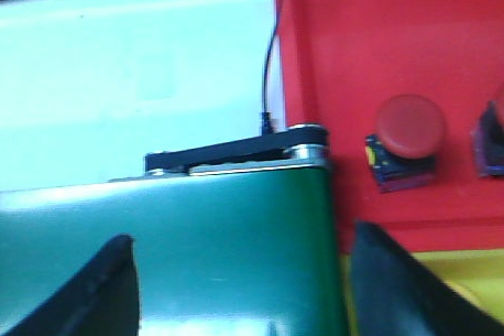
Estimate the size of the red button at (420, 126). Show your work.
Real span: about 3.6 cm
Edges: (376, 126), (445, 126)
Apparent span = 445 - 376 = 69 px
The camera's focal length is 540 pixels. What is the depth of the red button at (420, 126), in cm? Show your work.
Distance from the camera = focal length * real span / apparent span = 540 * 3.6 / 69 = 28.2 cm
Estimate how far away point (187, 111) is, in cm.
40.8
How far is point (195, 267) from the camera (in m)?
0.29
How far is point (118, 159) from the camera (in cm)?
40.1
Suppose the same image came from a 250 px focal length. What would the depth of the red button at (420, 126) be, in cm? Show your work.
Distance from the camera = focal length * real span / apparent span = 250 * 3.6 / 69 = 13.0 cm
